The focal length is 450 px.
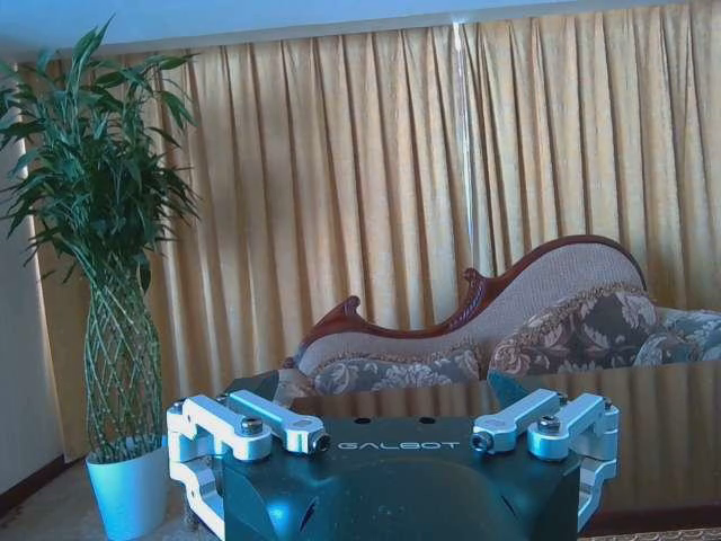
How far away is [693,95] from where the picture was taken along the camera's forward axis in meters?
2.590

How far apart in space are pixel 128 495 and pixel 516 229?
2.360 metres

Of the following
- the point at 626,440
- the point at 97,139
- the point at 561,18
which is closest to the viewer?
the point at 626,440

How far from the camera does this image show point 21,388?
2354mm

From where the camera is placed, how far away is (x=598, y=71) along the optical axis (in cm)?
257.3

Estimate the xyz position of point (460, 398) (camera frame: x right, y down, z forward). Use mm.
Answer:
(172, 215, 784)

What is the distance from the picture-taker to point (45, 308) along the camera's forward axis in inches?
99.79

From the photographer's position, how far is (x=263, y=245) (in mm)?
2588

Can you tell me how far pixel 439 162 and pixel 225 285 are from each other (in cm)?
143.0

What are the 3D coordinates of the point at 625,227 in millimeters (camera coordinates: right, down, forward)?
(1554, -293, 2603)

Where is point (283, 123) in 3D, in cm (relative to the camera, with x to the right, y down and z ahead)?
(-45.7, -88.4, 255.2)

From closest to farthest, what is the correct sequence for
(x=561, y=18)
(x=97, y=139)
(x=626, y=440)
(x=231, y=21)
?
(x=626, y=440) < (x=97, y=139) < (x=231, y=21) < (x=561, y=18)

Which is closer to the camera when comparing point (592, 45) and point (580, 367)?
point (580, 367)

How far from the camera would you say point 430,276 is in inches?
102.18

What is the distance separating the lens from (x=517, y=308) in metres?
1.992

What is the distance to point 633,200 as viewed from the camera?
102.29 inches

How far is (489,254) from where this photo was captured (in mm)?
2582

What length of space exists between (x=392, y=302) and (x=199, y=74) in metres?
1.717

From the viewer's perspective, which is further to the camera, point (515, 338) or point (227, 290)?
point (227, 290)

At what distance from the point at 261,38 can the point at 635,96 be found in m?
2.194

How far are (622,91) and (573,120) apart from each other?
0.326 meters

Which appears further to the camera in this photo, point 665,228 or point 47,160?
point 665,228

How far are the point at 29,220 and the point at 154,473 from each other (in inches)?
64.34
